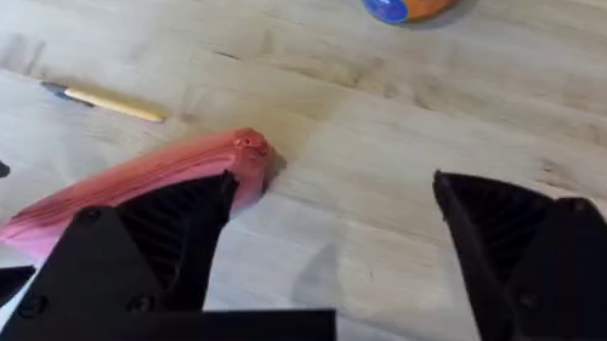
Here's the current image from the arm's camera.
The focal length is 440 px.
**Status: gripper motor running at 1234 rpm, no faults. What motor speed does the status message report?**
The status message reports a motor speed of 1234 rpm.

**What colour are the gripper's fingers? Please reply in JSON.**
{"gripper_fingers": "black"}

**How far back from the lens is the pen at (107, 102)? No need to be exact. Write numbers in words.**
four hundred ninety-two millimetres

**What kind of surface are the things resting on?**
A pale wooden surface

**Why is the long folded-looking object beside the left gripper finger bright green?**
It isn't green; it's pinkish red.

